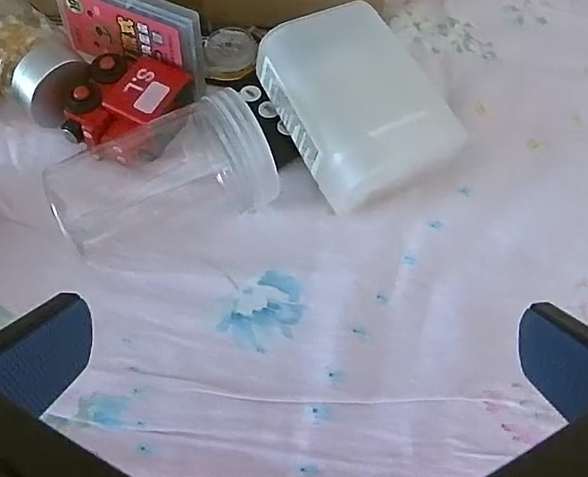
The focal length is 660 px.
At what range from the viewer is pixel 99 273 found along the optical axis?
0.285 m

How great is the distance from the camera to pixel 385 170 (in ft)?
0.911

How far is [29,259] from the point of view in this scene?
11.31 inches

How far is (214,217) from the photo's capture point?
0.977 feet

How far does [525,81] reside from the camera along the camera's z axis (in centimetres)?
34.2

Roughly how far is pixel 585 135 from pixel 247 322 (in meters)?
0.200

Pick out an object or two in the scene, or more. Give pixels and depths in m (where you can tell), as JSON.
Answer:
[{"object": "pink case", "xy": [130, 17], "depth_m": 0.300}, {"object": "clear jar", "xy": [161, 186]}, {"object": "white plastic box", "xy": [362, 106], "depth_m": 0.279}, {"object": "red toy truck", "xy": [126, 106], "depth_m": 0.297}]

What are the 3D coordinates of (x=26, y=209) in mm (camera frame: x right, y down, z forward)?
(-128, -11, 300)

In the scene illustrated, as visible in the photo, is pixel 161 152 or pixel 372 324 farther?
pixel 161 152

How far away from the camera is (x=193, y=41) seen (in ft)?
0.972

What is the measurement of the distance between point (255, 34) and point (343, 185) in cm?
11.9

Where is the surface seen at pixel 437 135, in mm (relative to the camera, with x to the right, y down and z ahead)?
(63, -45, 283)

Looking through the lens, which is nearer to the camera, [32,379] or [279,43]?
[32,379]

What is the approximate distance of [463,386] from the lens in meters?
0.261

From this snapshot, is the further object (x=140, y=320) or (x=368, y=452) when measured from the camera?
(x=140, y=320)

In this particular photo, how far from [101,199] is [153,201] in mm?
26

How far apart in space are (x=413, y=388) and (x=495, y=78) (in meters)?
0.180

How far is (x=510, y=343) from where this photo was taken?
26.9 centimetres
